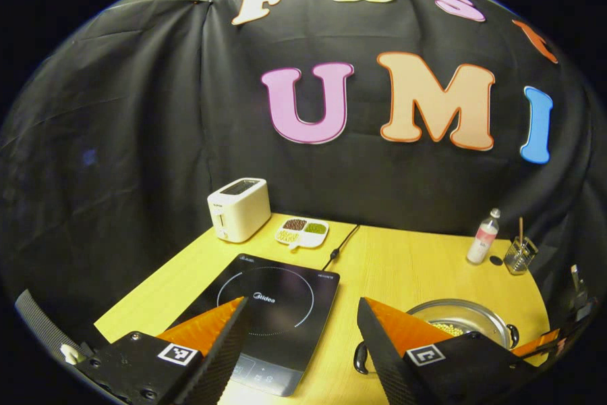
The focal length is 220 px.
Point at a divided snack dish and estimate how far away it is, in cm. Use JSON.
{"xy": [302, 232], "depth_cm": 66.0}
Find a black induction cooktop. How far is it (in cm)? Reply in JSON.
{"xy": [284, 286], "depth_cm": 40.1}
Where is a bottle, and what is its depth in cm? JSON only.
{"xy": [483, 235], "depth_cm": 43.2}
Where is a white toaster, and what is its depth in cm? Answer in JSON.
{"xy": [239, 208], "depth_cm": 58.5}
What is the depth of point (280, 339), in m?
0.29
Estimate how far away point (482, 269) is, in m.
0.44
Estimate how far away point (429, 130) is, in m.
0.48
